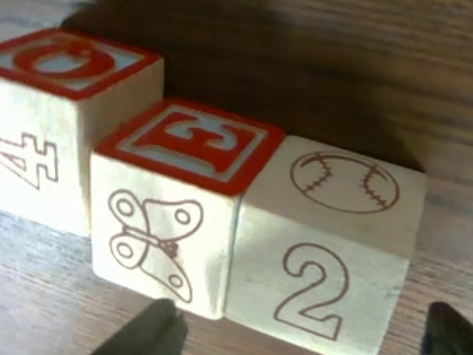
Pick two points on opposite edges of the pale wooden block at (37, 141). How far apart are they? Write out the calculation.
Actual size ≈ 4.0 cm
Opposite edges: (16, 213), (70, 32)
Size in pixels = √((70 - 16)² + (213 - 32)²) = 189 px
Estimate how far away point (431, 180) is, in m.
0.11
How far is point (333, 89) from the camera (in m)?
0.11
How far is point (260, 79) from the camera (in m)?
0.11
